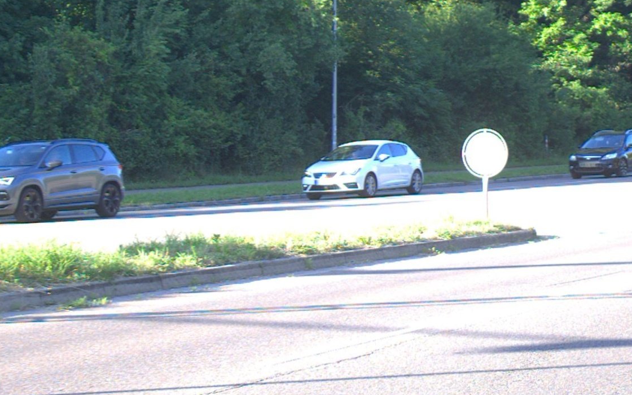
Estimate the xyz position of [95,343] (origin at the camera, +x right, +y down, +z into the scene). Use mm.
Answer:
(-1559, 1027, 13750)

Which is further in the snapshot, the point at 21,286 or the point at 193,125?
the point at 193,125

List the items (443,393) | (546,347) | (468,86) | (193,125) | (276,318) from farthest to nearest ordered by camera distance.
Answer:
1. (468,86)
2. (193,125)
3. (276,318)
4. (546,347)
5. (443,393)

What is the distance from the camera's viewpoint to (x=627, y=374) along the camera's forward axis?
12227mm

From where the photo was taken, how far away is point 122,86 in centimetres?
5290

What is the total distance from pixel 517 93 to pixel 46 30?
25392 mm

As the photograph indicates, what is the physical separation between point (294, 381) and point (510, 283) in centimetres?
741

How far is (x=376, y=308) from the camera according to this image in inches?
639

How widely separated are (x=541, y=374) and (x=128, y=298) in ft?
18.8

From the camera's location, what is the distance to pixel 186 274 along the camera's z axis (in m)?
18.6

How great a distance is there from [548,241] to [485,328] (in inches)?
451

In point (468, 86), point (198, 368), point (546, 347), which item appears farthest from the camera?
point (468, 86)

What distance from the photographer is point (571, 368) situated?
12.5 m

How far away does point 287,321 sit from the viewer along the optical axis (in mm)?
15212

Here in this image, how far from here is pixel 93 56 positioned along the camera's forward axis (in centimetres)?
5144

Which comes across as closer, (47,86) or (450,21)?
(47,86)

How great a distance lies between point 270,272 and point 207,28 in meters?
41.6

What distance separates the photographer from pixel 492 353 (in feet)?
43.9

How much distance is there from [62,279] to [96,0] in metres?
41.9

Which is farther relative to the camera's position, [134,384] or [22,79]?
[22,79]

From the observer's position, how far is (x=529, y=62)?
7296 centimetres

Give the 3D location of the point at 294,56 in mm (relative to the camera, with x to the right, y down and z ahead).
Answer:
(-652, -4202, 57757)

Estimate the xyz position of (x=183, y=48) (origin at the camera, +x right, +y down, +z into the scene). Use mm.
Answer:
(-3699, -4121, 54039)
